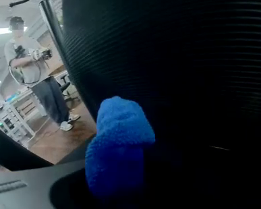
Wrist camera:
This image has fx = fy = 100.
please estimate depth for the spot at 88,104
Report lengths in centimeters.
39.3 cm

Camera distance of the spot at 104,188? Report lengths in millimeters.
57 mm

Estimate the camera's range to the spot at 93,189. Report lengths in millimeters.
56 mm

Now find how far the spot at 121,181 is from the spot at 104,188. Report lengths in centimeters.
1.2 cm

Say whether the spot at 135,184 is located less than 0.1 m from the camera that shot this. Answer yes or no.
yes

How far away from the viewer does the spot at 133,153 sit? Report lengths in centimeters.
6.8 cm

